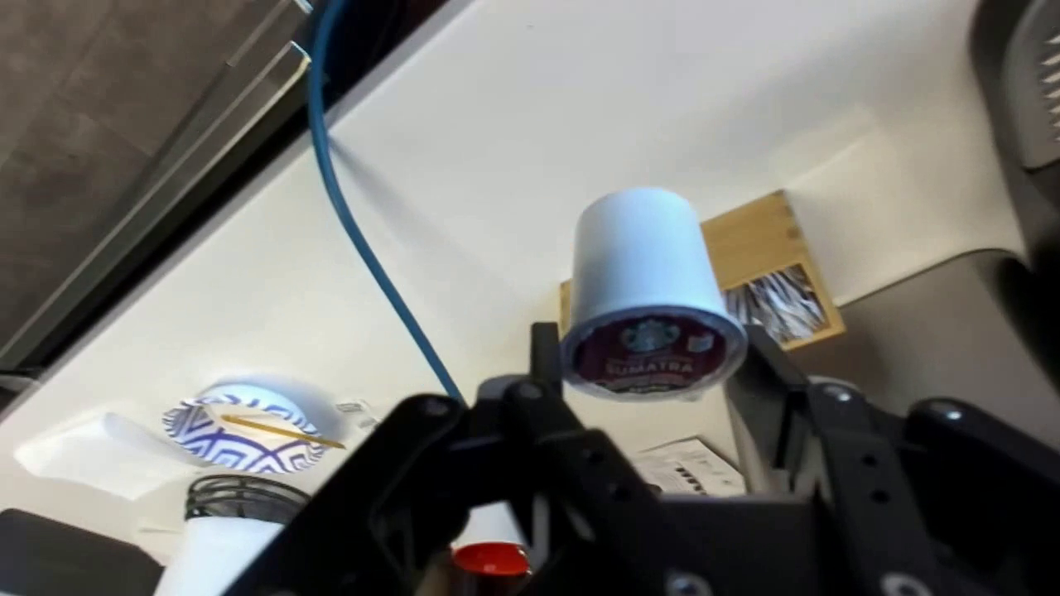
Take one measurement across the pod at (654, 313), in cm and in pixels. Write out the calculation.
Actual size ≈ 6.1 cm
Edge pixels: (654, 188), (654, 400)
Size in pixels = 400 - 188 = 212 px
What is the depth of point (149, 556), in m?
0.966
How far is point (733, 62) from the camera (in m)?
0.345
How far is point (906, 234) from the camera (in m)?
0.435
